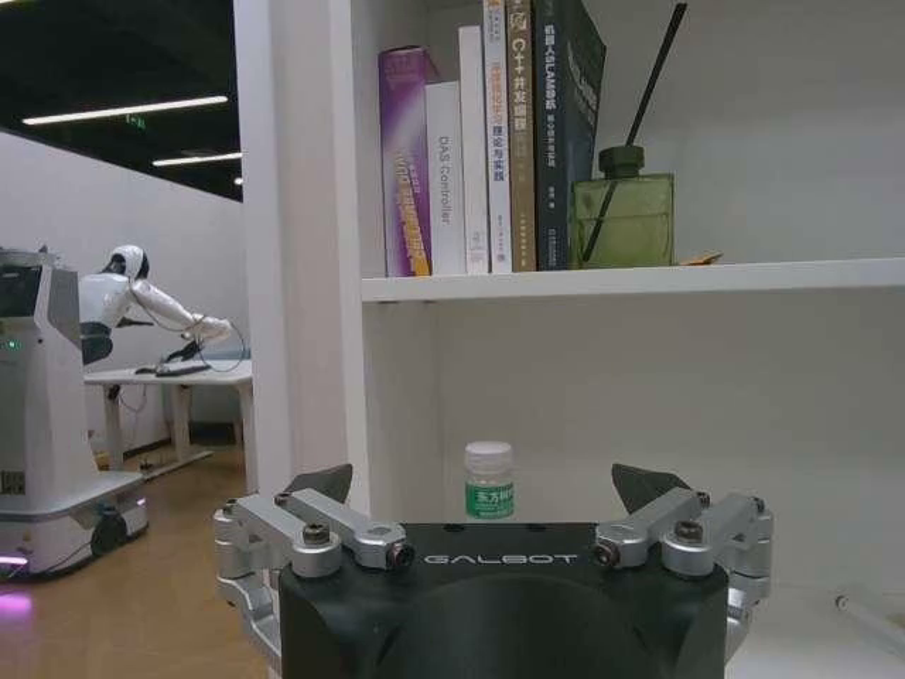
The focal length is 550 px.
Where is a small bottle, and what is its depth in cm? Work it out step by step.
Position in the image: (488, 459)
Edge pixels: (467, 480), (512, 480)
Span in the image = 512 − 467 = 45 px
Real span ≈ 3.7 cm
Depth = focal length × real span / span in the image = 550 × 3.7 / 45 = 45.2 cm
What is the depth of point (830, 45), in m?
0.555
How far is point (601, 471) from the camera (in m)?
0.640
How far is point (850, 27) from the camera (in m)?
0.549
